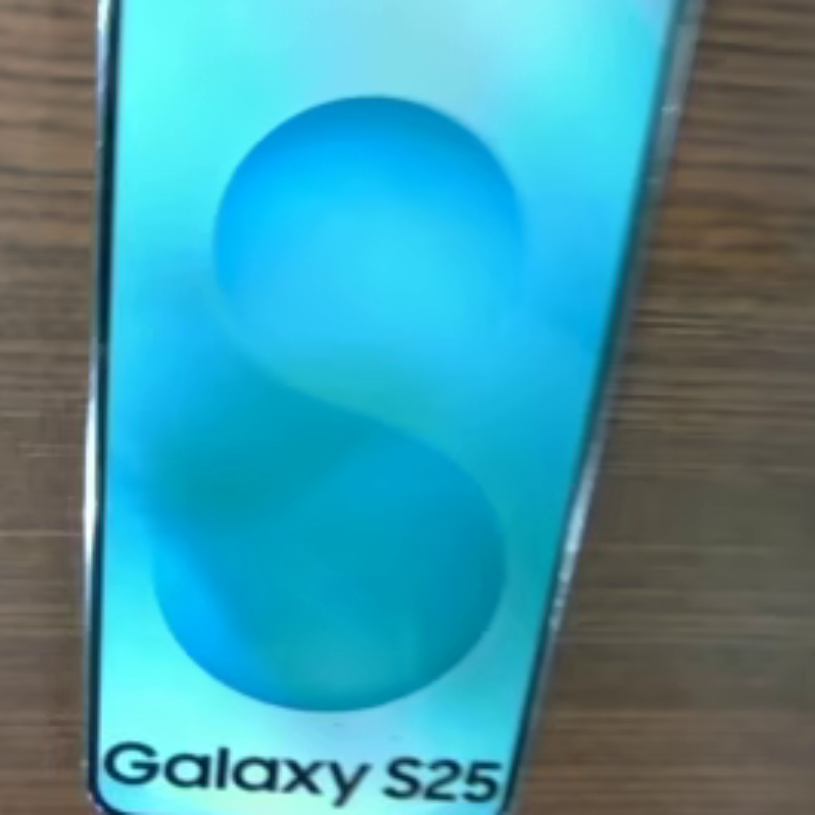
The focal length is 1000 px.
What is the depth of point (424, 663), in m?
0.15
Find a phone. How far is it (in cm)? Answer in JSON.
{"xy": [393, 56], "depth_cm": 12.2}
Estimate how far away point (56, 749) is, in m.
0.16
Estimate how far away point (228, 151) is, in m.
0.12
